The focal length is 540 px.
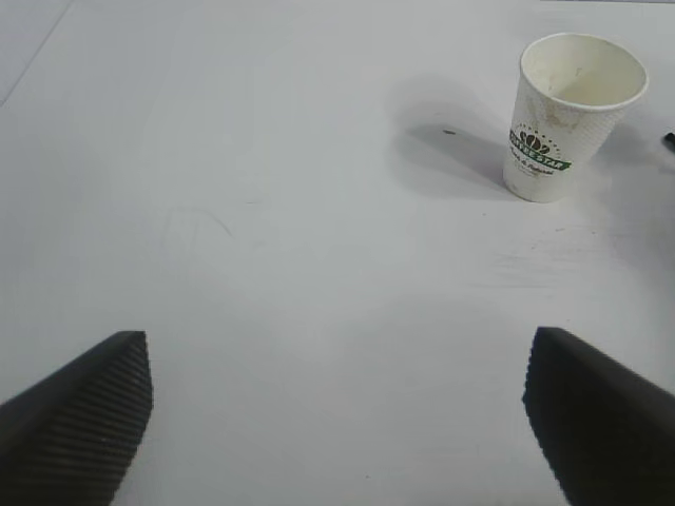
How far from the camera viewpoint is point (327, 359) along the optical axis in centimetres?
38.6

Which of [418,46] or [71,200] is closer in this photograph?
[71,200]

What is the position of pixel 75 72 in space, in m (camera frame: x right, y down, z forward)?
(-0.277, -0.172, 0.566)

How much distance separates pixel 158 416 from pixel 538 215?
13.04 inches

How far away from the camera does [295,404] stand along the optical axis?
0.368m

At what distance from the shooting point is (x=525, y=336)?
0.395 metres

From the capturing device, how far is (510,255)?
43.5 cm

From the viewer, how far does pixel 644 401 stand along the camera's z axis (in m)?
0.088

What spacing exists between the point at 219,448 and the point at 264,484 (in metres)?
0.037

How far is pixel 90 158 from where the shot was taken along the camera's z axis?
498 millimetres

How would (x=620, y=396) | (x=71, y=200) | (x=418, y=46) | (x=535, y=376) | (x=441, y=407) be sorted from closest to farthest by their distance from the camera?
(x=620, y=396) < (x=535, y=376) < (x=441, y=407) < (x=71, y=200) < (x=418, y=46)

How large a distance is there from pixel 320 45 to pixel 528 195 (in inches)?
11.09

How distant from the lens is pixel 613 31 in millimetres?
602

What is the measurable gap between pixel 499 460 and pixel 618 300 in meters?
0.156

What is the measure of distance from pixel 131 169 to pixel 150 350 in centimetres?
18.1

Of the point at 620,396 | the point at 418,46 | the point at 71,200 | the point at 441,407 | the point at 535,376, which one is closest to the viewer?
the point at 620,396

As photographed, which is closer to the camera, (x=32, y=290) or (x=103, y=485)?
(x=103, y=485)

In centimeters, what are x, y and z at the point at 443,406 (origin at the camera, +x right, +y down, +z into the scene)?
(6.7, 11.3, 36.7)

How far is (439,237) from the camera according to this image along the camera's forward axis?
17.54 inches

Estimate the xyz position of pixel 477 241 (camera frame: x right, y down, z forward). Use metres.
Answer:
(0.108, 0.003, 0.443)

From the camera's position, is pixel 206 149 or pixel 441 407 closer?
pixel 441 407

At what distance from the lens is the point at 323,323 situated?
40.2cm

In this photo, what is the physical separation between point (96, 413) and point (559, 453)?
8.9 centimetres
